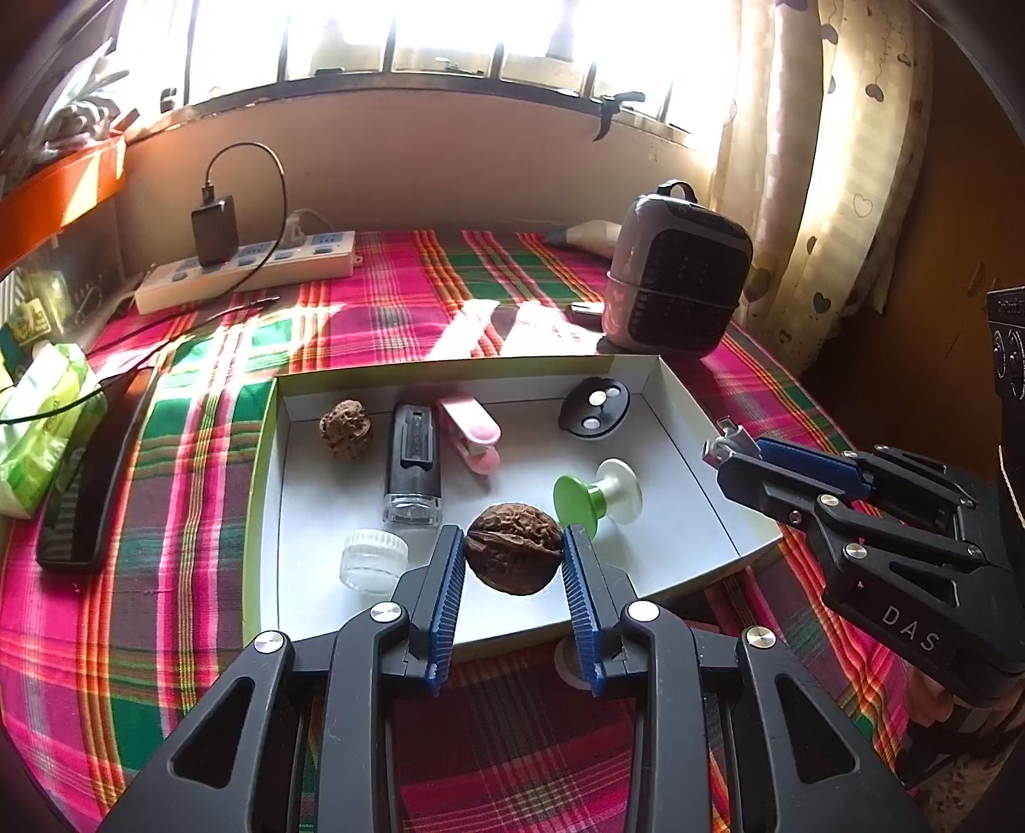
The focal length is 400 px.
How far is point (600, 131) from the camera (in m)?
0.431
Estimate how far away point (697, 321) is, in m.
0.286
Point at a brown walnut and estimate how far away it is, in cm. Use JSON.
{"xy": [514, 544], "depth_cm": 10.7}
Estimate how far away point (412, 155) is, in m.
0.402
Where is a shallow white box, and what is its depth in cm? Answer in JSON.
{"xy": [307, 498], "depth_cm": 17.5}
